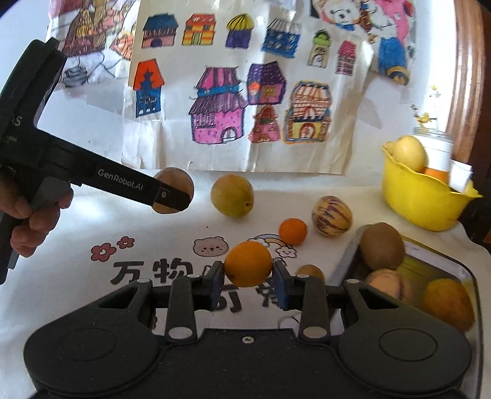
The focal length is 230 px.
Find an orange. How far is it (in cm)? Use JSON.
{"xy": [248, 263], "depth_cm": 13.4}
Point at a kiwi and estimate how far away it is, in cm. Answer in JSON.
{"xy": [382, 249], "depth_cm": 21.2}
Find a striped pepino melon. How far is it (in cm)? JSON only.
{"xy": [331, 215], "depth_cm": 25.5}
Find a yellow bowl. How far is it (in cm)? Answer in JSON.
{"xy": [422, 198], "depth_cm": 27.2}
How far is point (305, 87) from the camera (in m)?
0.300
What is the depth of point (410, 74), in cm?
31.3
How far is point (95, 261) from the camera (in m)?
0.202
